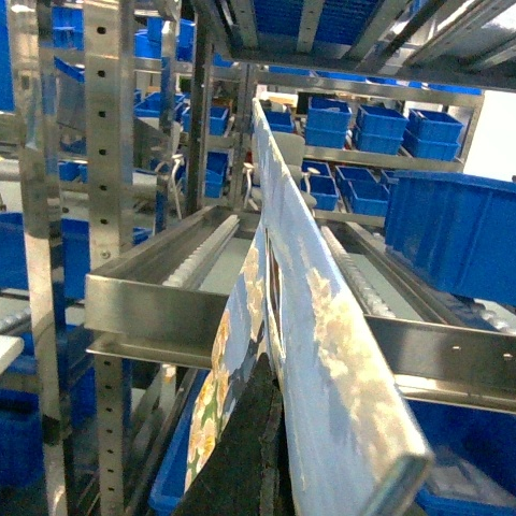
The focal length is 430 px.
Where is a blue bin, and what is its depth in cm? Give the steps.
Location: (485, 239)
Edge pixels: (475, 297), (497, 181)
Apparent span = sqrt((497 - 475)^2 + (297 - 181)^2) = 118 px
Real span: about 17.1 cm
Distance = focal length * real span / apparent span = 430 * 17.1 / 118 = 62.3 cm
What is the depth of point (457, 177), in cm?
60.3
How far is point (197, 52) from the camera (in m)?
1.067
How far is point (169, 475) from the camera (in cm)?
76.0
